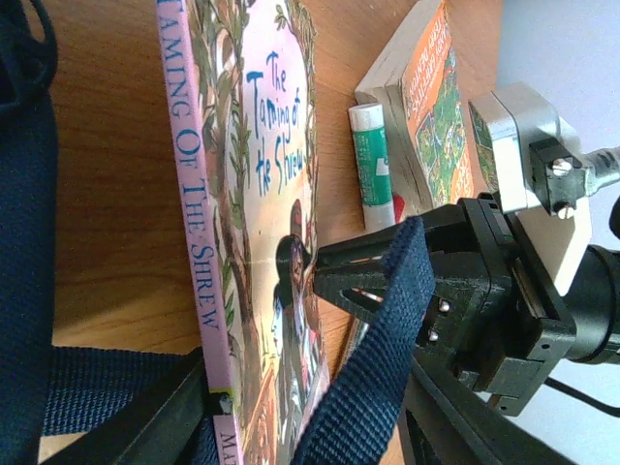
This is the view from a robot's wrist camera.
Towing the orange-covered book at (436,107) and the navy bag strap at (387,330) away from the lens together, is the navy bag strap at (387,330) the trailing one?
yes
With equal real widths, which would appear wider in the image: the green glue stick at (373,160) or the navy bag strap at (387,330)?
the navy bag strap
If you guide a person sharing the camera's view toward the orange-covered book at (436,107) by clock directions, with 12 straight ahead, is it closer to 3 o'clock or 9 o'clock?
3 o'clock
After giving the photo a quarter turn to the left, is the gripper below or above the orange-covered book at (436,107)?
below
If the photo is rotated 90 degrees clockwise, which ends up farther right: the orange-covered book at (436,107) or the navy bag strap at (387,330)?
the orange-covered book
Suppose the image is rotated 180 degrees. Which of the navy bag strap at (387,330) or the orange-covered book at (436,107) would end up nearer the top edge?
the navy bag strap
